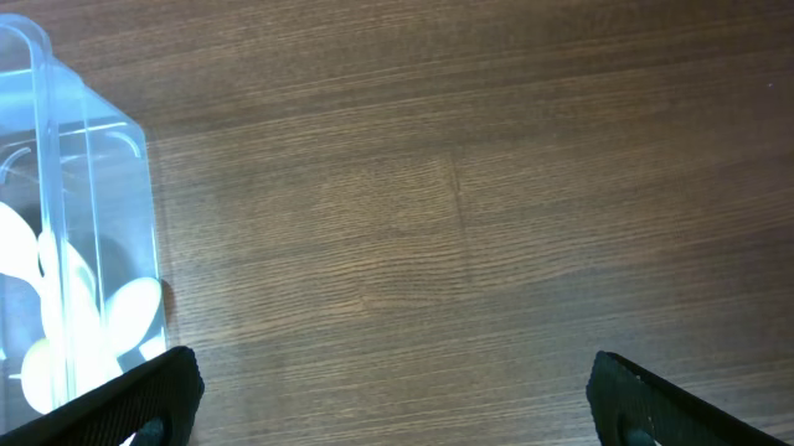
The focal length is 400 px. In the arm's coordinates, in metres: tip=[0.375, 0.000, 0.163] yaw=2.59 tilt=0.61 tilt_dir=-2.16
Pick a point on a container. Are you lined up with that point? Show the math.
Container: pixel (101, 265)
Spot straight below the gripper: (386, 322)
Gap right in the image: about -0.194 m
Gap up in the image: about 0.036 m
Image right, in the arm's axes = (cos(yaw), sin(yaw)) = (cos(2.59), sin(2.59)) = (-0.852, 0.524)
Image up, in the arm's axes = (-sin(yaw), cos(yaw)) = (-0.524, -0.852)
Move = gap right * image right + gap up * image up = -0.194 * (-0.852, 0.524) + 0.036 * (-0.524, -0.852) = (0.146, -0.132) m
New position = tip + move = (0.375, 0.000) + (0.146, -0.132) = (0.521, -0.132) m
Distance to move = sqrt(0.146^2 + (-0.132)^2) = 0.197 m
Lined up (within 0.02 m)? 0.197 >= 0.02, so no
